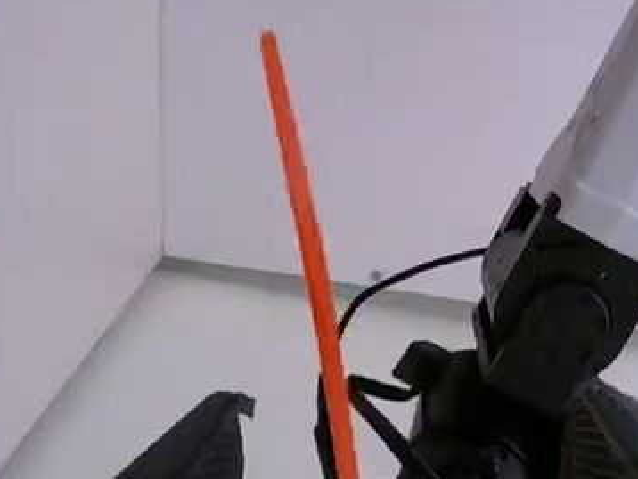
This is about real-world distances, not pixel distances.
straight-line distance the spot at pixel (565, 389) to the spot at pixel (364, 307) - 28 in
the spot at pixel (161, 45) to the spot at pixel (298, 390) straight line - 18 in
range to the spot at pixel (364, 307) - 39 in
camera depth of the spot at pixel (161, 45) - 34 in
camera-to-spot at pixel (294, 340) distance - 36 in
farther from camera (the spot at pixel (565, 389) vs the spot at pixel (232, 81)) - the spot at pixel (232, 81)
